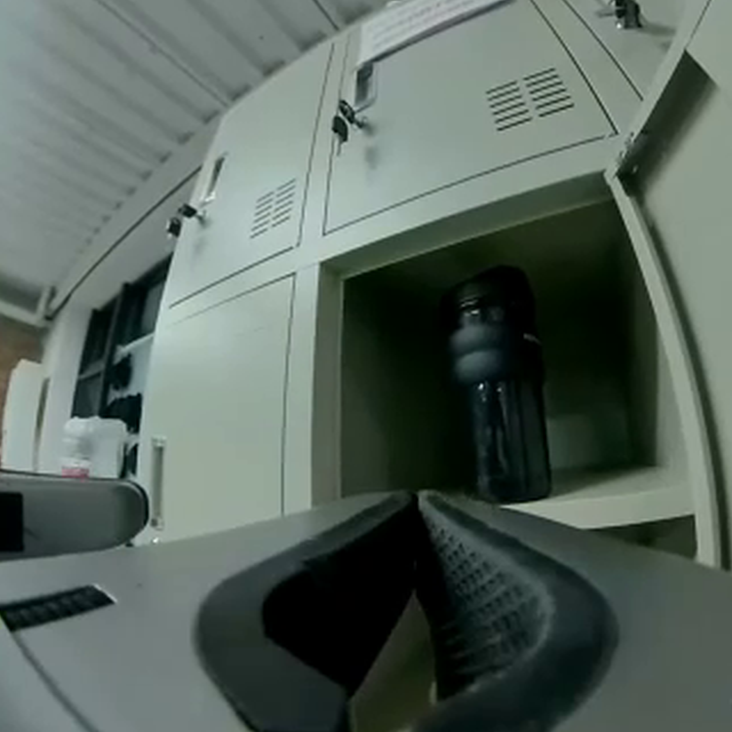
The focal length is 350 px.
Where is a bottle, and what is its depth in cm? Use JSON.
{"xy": [497, 390], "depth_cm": 27.7}
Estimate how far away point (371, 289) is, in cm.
35.7
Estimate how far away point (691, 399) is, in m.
0.153
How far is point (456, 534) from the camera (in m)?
0.090
